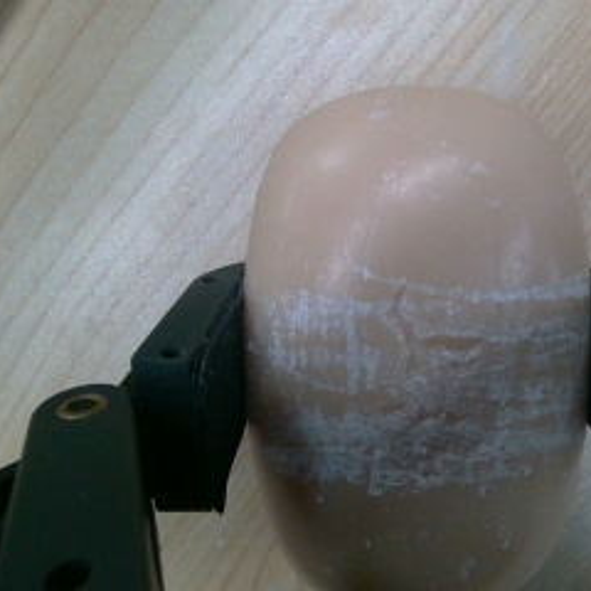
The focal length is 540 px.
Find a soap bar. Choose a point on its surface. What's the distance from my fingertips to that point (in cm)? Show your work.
Where the fingertips would meet: pixel (404, 305), depth ≈ 11.2 cm
Soap bar: pixel (417, 272), depth ≈ 6.4 cm
Forward = object depth - fingertip depth = 6.4 - 11.2 = -4.8 cm
Right of the fingertips ≈ -0.3 cm
Down from the fingertips ≈ -0.5 cm
Total distance = √(forward² + right² + down²) = √((-4.8)² + (-0.3)² + (-0.5)²) = 4.8 cm
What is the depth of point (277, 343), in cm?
6.9
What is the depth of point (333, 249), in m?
0.065
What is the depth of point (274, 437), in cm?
7.3
